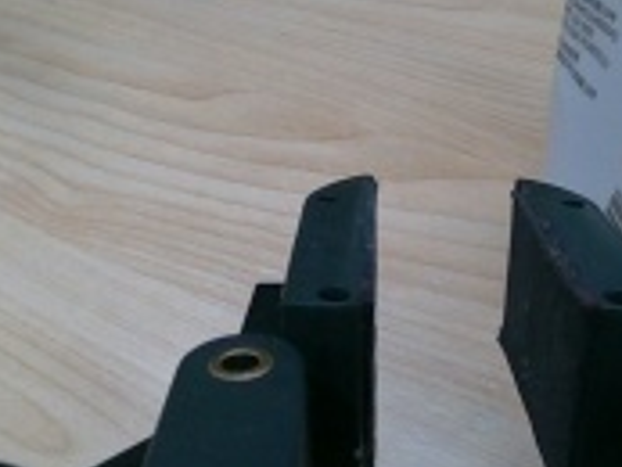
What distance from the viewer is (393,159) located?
0.236 meters

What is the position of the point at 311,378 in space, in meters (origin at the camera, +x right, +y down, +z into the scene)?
(0.000, 0.014, 0.078)

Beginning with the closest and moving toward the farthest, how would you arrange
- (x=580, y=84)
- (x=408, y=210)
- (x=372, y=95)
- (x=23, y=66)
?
(x=580, y=84), (x=408, y=210), (x=372, y=95), (x=23, y=66)

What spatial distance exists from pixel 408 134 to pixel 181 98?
7.8 cm

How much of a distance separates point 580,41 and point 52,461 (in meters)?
0.140

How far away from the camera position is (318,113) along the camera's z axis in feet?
0.842

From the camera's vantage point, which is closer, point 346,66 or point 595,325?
point 595,325

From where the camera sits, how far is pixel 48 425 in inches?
6.78

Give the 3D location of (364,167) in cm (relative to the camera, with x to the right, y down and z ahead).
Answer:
(1.7, -2.0, 23.4)

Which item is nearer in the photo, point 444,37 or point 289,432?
point 289,432

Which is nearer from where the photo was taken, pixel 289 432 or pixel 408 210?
pixel 289 432

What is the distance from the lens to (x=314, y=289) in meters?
0.079

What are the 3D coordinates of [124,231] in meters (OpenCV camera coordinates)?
(-0.050, -0.001, 0.218)

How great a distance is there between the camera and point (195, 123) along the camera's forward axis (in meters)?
0.255

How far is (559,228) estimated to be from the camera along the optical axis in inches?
3.49

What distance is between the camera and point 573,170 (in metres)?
0.166

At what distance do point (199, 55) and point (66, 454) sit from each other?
164 millimetres

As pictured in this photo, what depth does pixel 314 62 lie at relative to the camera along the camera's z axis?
0.280 m

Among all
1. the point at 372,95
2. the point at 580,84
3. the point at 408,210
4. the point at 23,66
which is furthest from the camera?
the point at 23,66

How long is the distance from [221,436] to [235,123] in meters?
0.198

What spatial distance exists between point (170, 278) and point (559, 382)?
5.43 inches

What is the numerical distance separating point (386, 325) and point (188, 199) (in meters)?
0.073

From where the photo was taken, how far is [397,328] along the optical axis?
18.6cm
